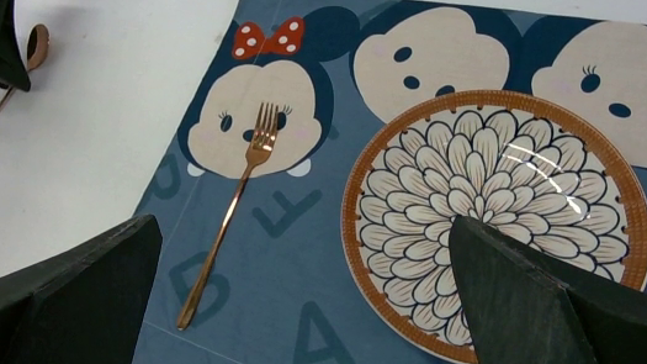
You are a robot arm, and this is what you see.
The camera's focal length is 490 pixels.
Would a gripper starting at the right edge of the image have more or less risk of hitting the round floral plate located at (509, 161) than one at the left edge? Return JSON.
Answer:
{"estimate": "more"}
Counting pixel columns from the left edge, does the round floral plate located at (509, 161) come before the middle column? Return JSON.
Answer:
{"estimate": "no"}
